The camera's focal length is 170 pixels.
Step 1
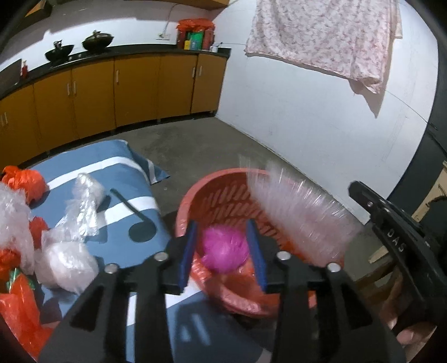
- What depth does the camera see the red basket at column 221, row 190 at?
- 0.330 m
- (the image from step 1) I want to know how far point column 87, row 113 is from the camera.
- 1.014 m
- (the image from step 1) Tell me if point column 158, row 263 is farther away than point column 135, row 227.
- No
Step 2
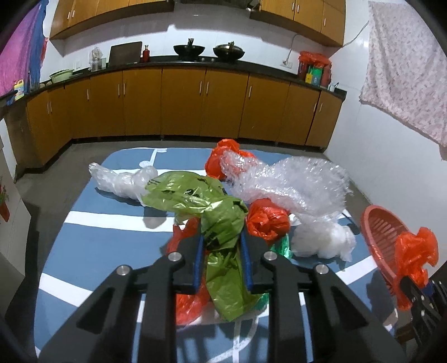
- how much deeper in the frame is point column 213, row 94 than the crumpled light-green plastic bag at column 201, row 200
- 1.250 m
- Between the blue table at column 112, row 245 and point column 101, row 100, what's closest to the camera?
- The blue table at column 112, row 245
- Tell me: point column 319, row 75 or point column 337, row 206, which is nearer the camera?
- Point column 337, row 206
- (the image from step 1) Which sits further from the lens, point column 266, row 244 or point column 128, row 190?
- Point column 128, row 190
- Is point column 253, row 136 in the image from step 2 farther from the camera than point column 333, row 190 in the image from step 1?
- Yes
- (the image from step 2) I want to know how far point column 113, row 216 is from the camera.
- 0.229 m
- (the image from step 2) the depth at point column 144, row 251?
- 0.195 m
